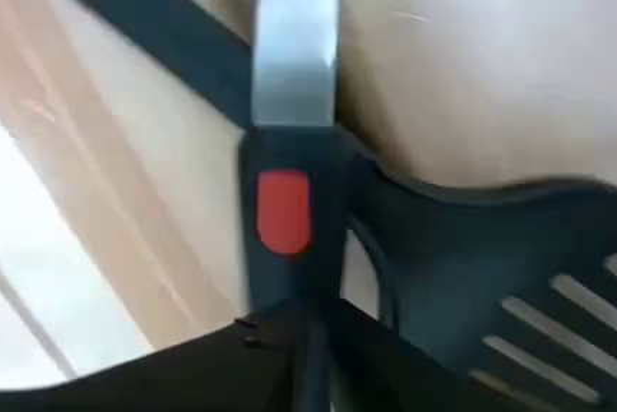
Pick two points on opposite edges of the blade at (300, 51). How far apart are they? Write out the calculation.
Real size ≈ 2.0 cm
Opposite edges: (255, 49), (336, 53)
Size in the image = √((336 - 255)² + (53 - 49)²) = 81 px
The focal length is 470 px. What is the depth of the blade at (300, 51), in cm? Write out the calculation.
Depth = focal length · real size / size in the image = 470 · 2.0 / 81 = 11.6 cm
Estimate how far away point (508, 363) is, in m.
0.14
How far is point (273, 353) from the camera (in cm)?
7.3
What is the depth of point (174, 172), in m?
0.14
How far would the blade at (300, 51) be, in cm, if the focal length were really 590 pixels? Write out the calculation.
Depth = focal length · real size / size in the image = 590 · 2.0 / 81 = 14.6 cm
